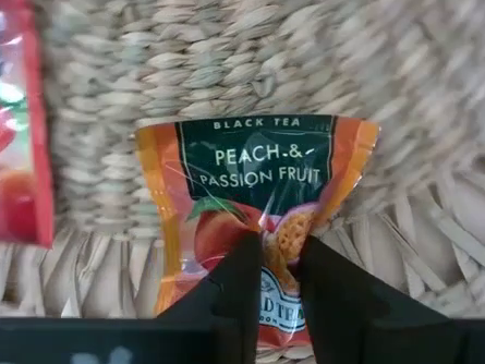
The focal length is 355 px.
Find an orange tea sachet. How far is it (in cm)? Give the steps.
Pixel: (261, 162)
Edges: (257, 115), (264, 344)
Size in the image = √((264 - 257)² + (344 - 115)²) = 229 px
Real size ≈ 6.3 cm
Distance from the camera = focal length · real size / size in the image = 355 · 6.3 / 229 = 9.8 cm
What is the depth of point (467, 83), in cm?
9.9
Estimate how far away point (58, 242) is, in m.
0.111
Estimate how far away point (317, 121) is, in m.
0.091
